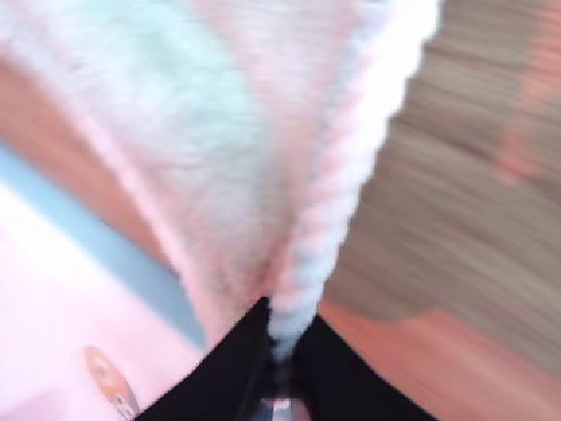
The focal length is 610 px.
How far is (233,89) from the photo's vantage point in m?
0.151

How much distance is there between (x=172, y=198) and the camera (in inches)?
6.76

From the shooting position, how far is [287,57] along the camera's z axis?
0.441 feet

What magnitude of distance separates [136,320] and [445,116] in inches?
7.29

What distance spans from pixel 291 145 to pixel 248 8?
0.033m

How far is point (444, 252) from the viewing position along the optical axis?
0.410 feet

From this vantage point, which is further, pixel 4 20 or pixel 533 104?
pixel 4 20

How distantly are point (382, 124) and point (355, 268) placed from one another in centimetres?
3.9

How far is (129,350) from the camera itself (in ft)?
0.905

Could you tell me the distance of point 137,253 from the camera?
237mm

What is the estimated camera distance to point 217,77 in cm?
15.3

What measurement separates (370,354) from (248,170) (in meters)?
0.056

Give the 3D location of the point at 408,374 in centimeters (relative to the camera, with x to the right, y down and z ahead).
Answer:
(3.1, 3.9, 14.8)

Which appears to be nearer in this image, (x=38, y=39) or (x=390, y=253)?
(x=390, y=253)

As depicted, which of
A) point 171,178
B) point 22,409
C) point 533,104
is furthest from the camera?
point 22,409

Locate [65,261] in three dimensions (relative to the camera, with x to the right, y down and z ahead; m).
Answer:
(-0.103, 0.024, 0.291)

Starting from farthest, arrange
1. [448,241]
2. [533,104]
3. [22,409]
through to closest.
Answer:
[22,409] > [448,241] > [533,104]

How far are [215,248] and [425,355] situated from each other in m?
0.061

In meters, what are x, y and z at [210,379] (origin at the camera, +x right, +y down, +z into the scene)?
(-0.011, 0.026, 0.094)

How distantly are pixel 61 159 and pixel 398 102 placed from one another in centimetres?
17.7

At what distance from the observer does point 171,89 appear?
163 mm

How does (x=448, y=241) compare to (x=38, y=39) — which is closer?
(x=448, y=241)

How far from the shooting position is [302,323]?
0.372 feet
